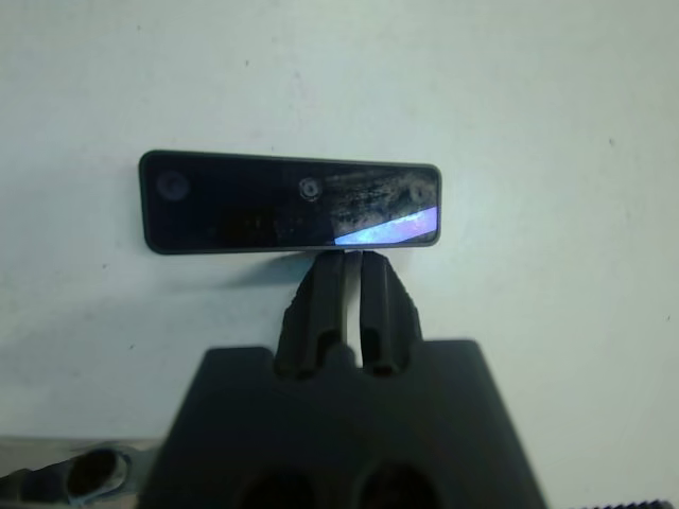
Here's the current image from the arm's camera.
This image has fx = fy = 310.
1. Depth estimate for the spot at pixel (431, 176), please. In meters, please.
Approximately 0.111 m
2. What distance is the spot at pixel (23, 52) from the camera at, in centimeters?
Approximately 7.8 cm
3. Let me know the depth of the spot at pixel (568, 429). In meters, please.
Approximately 0.147 m
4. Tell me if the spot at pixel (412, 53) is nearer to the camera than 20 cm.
Yep
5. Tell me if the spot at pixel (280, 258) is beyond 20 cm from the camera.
Nope
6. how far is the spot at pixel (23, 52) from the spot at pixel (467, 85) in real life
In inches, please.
Approximately 5.3 in
